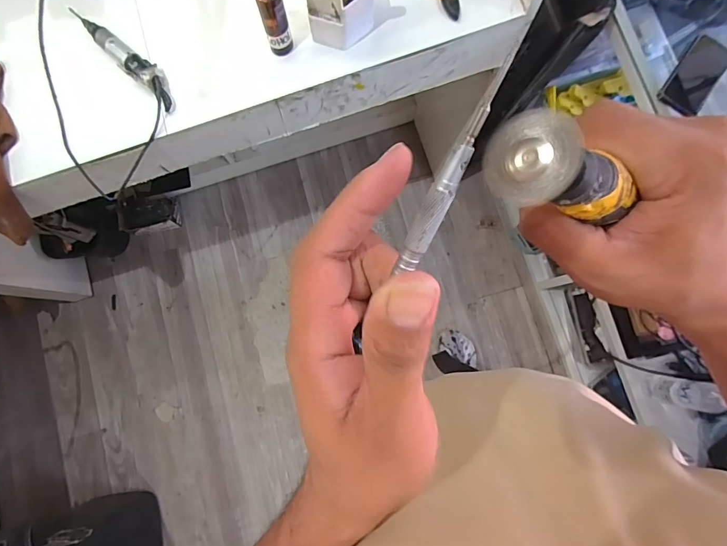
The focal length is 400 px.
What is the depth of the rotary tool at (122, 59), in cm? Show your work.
Edge pixels: (69, 7), (175, 107)
Real size parallel to the image plane ≈ 24.3 cm
Size in pixels = √((175 - 69)² + (107 - 7)²) = 146 px
Depth = focal length × real size / size in pixels = 400 × 24.3 / 146 = 66.6 cm
